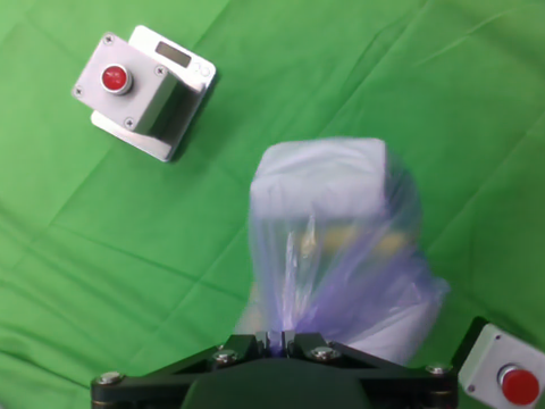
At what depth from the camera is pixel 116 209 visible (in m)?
0.617

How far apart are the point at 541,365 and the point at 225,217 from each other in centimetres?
37.1

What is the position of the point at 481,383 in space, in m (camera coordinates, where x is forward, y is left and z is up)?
(0.522, -0.214, -0.182)

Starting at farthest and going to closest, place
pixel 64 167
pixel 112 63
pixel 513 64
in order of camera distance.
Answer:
pixel 64 167 > pixel 513 64 > pixel 112 63

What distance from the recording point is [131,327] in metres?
0.618

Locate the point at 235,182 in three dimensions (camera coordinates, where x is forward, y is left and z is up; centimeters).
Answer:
(60.5, 4.4, 2.6)

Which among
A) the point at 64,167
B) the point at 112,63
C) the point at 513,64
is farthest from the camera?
the point at 64,167

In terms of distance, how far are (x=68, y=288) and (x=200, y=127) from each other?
0.248m

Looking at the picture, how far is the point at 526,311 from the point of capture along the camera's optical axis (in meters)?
0.582

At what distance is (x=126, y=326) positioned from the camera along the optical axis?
61.8 centimetres

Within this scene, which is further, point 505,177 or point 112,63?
point 505,177

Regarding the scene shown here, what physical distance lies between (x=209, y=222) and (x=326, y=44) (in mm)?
248

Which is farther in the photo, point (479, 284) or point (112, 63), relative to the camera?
point (479, 284)

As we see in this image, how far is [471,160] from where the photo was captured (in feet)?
1.911

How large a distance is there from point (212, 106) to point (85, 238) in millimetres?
219

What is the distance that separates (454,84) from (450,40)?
0.165 feet

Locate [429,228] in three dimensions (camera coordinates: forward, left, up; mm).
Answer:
(588, -181, -28)

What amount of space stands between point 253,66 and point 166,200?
0.189m

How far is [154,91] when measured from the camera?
512 mm

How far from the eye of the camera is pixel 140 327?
61.7cm

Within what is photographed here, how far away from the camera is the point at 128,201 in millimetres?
616

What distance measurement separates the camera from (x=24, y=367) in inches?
24.53
